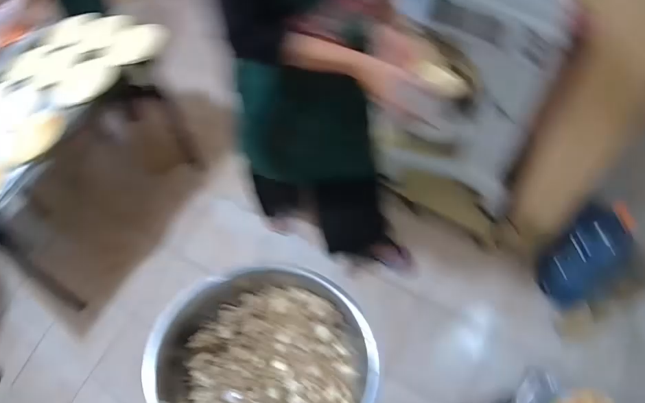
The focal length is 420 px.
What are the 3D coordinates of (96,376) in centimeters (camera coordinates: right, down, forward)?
(-79.9, 61.2, 124.9)

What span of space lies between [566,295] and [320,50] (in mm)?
1147

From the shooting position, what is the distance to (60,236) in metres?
1.498

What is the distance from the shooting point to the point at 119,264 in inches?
57.12

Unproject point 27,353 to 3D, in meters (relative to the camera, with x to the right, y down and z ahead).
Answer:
(-1.164, 0.582, 1.292)

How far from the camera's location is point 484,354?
1.323m

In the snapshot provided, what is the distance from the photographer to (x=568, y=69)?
0.954 metres

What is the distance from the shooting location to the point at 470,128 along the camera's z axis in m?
1.299

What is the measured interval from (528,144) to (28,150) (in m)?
1.458

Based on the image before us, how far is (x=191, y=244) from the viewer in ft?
4.920

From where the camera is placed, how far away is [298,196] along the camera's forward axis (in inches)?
50.89

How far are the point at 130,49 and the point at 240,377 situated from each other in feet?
3.701

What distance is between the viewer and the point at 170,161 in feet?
5.014

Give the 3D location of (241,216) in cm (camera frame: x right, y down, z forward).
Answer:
(-29.9, 5.6, 154.2)

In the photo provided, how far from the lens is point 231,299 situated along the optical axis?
1.709ft

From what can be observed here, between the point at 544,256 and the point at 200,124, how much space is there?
4.357ft
